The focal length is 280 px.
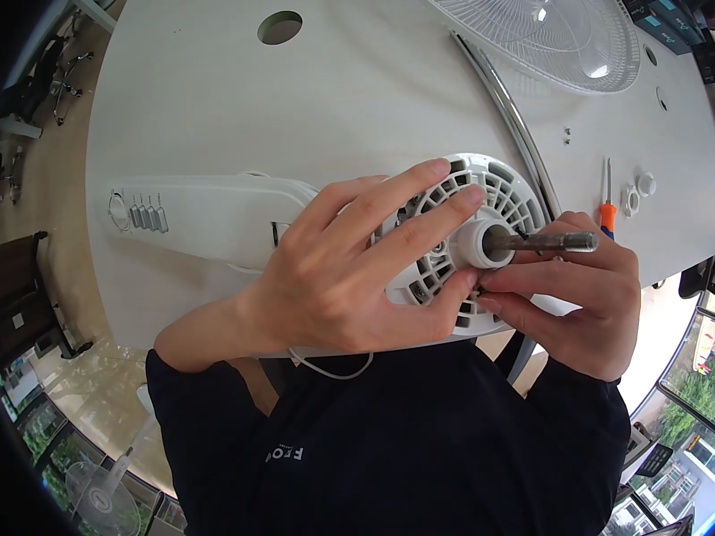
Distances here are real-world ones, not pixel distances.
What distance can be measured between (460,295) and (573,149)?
332 mm

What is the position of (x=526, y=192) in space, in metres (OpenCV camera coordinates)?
(0.116, -0.052, 0.160)

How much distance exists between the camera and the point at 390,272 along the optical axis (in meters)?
0.135

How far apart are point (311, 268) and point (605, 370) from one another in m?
0.195

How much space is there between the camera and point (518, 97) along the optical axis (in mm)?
260

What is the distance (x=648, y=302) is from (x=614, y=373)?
70.05 inches

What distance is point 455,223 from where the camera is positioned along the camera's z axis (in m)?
0.138

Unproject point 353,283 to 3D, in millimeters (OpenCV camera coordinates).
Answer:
(-2, 7, 132)

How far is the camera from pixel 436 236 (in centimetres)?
13.4

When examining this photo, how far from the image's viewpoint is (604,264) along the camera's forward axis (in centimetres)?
10.5

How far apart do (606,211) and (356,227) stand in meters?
0.408

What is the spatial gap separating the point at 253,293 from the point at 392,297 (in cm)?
9.5

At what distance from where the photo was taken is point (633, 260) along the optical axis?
9.5 cm

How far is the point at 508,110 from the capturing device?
0.256 m

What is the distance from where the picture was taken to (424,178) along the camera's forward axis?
0.451ft

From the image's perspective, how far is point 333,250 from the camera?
13.6cm

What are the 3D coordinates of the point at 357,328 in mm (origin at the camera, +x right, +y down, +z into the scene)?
(0, 30, 135)
